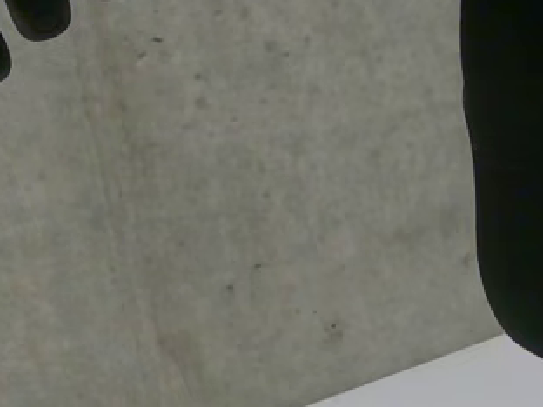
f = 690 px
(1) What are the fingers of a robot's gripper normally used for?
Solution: Grasping and holding objects
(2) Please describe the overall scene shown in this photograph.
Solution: The view is filled mostly by a flat, mottled grey surface with small dark specks and faint brownish streaks. A plain, pale area lies beyond its slanted edge at the lower right. Dark, rounded shapes intrude at the upper left and along the right side.
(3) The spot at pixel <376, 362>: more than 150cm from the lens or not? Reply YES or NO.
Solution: NO
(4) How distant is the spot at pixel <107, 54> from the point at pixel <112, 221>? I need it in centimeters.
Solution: About 17.0cm
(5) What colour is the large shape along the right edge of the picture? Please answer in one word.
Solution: Black
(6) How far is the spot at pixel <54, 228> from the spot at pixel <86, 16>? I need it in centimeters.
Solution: About 21.5cm
